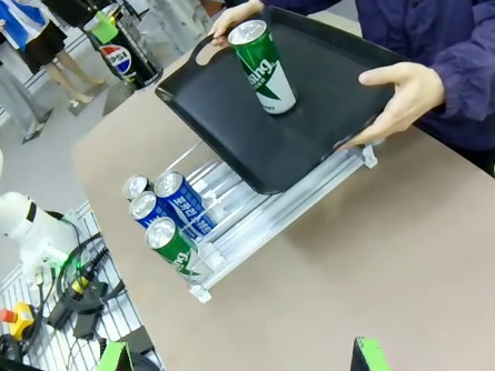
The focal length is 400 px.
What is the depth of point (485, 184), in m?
0.560
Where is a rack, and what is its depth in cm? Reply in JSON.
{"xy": [248, 218], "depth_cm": 70.0}
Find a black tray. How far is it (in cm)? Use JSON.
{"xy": [270, 150], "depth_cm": 57.5}
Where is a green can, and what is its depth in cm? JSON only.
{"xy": [251, 39], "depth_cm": 48.6}
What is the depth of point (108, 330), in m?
0.888
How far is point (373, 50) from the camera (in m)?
0.541
